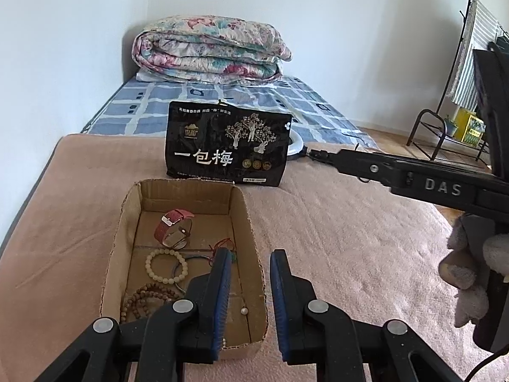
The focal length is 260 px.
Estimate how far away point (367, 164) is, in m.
0.170
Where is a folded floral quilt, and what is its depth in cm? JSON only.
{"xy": [212, 50], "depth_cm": 106.7}
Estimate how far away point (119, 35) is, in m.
0.853
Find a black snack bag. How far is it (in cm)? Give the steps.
Location: (227, 149)
Opposite edges: (165, 136), (289, 147)
Size in pixels = √((289 - 165)² + (147 - 136)²) = 124 px
True size ≈ 23.9 cm
Depth = focal length · true size / size in pixels = 260 · 23.9 / 124 = 50.1 cm
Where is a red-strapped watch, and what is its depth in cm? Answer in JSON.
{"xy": [176, 219], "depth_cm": 33.6}
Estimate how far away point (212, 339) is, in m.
0.070
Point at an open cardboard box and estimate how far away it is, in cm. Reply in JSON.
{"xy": [244, 221], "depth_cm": 37.2}
